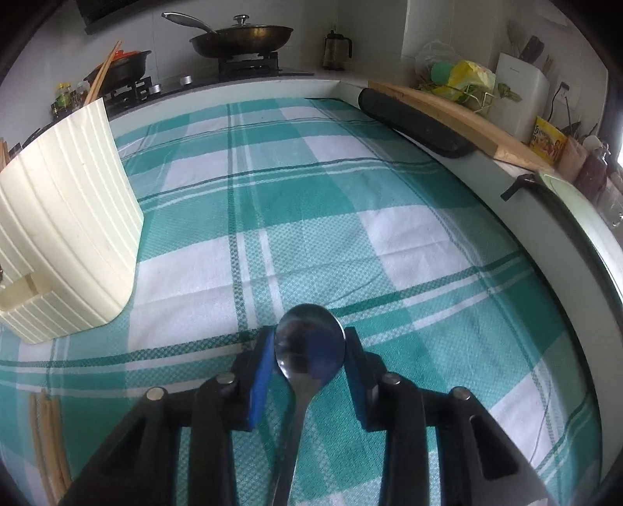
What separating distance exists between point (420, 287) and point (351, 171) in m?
0.149

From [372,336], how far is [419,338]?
0.031 metres

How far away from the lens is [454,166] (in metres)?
0.233

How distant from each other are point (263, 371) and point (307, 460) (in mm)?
53

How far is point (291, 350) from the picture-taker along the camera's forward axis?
11.2cm

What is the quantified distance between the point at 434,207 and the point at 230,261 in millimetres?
194

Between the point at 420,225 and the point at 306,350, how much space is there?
14.8 centimetres

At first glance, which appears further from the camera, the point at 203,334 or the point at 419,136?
the point at 419,136

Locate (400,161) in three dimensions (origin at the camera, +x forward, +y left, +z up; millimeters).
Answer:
(265, -118, 136)

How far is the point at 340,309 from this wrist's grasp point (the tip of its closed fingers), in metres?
0.025

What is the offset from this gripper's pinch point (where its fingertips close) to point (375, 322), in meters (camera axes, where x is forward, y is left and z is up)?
(0.005, -0.039, 0.006)

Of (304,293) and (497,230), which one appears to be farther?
(497,230)

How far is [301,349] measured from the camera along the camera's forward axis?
0.112m

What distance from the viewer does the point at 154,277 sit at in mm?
146

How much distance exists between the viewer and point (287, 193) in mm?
206

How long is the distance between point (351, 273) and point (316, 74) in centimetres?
64.2

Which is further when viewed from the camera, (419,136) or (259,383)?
(419,136)

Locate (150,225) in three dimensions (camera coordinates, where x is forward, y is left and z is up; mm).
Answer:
(179, 141, 39)

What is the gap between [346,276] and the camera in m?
0.154

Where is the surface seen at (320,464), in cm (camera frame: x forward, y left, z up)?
(8.6, -0.6, -9.2)

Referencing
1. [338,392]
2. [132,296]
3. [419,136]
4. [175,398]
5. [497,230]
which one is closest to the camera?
[175,398]

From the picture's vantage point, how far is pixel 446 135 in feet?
0.731

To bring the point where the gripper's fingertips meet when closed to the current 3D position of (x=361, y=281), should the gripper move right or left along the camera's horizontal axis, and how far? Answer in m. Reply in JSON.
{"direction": "right", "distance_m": 0.034}

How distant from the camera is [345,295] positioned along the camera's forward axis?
5.72 inches

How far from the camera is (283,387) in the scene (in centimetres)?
11.0

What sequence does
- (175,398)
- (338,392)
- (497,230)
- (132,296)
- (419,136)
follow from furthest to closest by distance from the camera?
1. (419,136)
2. (497,230)
3. (132,296)
4. (338,392)
5. (175,398)

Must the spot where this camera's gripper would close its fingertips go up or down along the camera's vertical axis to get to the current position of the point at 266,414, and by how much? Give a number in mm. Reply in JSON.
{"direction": "down", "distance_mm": 35}
